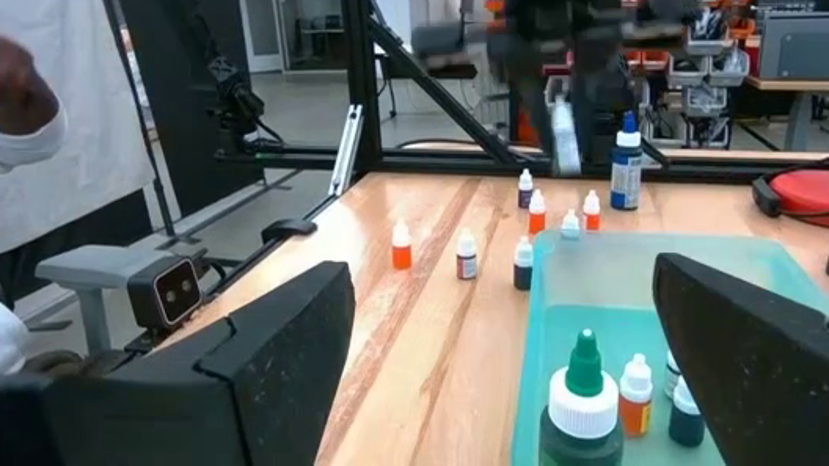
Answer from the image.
What is the Euclidean distance from the gripper fingertips to the white cap at column 635, row 382? [centimeters]
Answer: 22.4
What is the Euclidean distance from the gripper fingertips to the small orange bottle at column 401, row 231? [centimeters]
Answer: 39.7
